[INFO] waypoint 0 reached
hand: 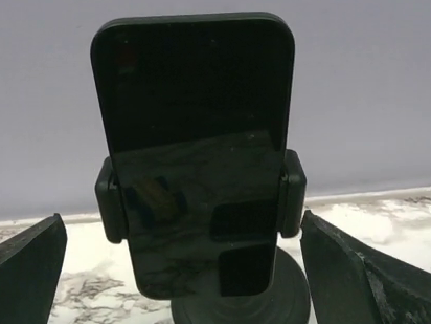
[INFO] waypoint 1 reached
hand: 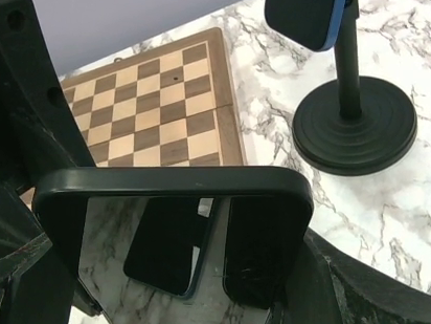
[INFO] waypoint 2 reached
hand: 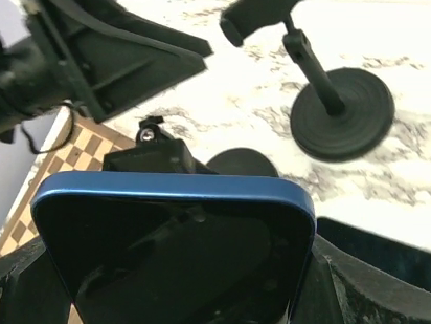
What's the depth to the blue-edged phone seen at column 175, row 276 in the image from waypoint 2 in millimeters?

117 mm

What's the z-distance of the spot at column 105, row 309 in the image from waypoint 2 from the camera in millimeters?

128 mm

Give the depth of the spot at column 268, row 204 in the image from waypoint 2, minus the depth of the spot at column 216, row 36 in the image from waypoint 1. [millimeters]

-418 mm

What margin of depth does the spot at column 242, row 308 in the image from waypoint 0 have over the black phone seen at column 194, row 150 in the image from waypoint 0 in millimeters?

151 mm

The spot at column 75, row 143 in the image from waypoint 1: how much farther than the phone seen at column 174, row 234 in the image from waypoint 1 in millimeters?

65 mm

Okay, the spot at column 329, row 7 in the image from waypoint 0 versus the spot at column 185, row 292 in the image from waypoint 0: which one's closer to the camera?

the spot at column 185, row 292 in the image from waypoint 0

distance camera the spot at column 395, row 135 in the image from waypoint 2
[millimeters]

434 mm

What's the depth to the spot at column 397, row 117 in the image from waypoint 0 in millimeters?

346 mm

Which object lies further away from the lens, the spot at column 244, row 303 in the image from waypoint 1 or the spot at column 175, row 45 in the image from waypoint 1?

the spot at column 175, row 45 in the image from waypoint 1

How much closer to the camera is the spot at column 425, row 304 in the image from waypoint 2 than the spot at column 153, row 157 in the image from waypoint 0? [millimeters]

94 mm

